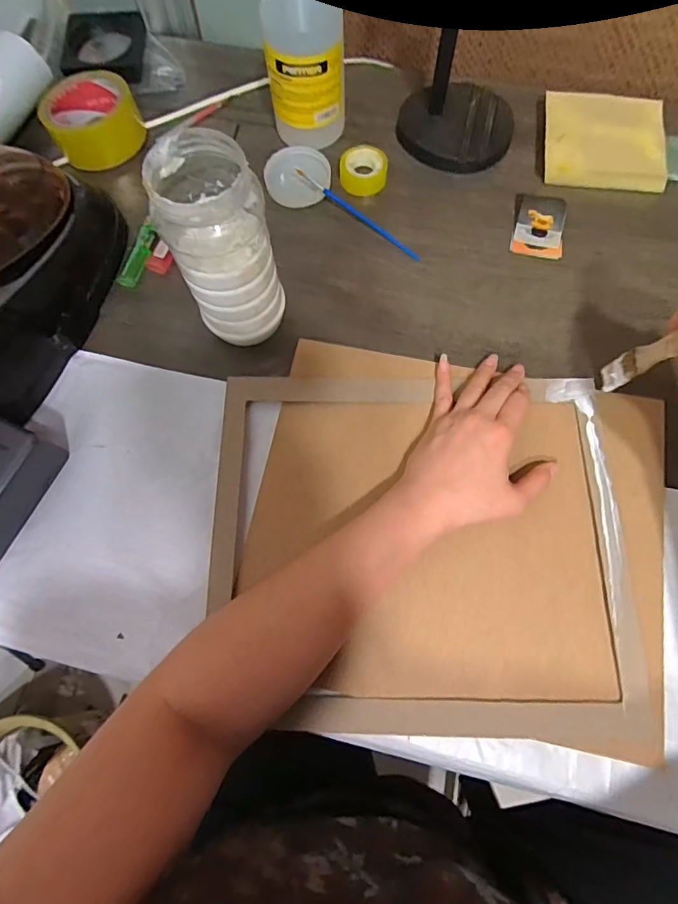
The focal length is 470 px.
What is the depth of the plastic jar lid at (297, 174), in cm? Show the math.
Edge pixels: (263, 177), (331, 177)
Actual size ≈ 7.3 cm
Size in pixels = 331 − 263 = 68 px
Depth = focal length × actual size ÷ size in pixels = 470 × 7.3 ÷ 68 = 50.5 cm
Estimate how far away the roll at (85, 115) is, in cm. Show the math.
Edge pixels: (70, 75), (117, 167)
Actual size ≈ 11.4 cm
Size in pixels = √((117 − 70)² + (167 − 75)²) = 103 px
Depth = focal length × actual size ÷ size in pixels = 470 × 11.4 ÷ 103 = 52.0 cm
